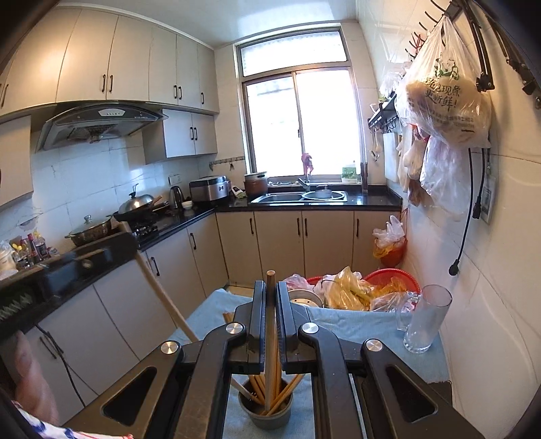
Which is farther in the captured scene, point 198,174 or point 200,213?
point 198,174

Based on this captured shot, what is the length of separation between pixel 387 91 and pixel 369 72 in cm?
105.0

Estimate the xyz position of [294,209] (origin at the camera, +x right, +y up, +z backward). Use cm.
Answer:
(19.6, 17.1, -145.3)

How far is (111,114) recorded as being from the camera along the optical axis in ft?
2.53

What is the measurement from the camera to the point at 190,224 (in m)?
1.42

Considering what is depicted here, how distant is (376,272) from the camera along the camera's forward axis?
86.6cm

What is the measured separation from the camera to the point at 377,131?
4.408 ft

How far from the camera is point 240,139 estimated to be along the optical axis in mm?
1958

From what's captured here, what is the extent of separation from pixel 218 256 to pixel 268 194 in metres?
0.76

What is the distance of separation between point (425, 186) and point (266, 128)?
1.80 meters

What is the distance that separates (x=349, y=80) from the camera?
1452mm

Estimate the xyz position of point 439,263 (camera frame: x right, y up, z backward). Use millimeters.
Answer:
(667, -116, -589)

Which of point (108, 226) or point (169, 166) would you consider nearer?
point (108, 226)

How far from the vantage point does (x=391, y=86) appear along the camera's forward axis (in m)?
0.62

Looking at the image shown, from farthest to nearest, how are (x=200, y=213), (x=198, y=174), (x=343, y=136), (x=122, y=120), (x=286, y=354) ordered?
(x=198, y=174) → (x=343, y=136) → (x=200, y=213) → (x=122, y=120) → (x=286, y=354)

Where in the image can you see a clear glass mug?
[426, 319]

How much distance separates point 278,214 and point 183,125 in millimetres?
1154

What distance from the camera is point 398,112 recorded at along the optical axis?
0.41 m
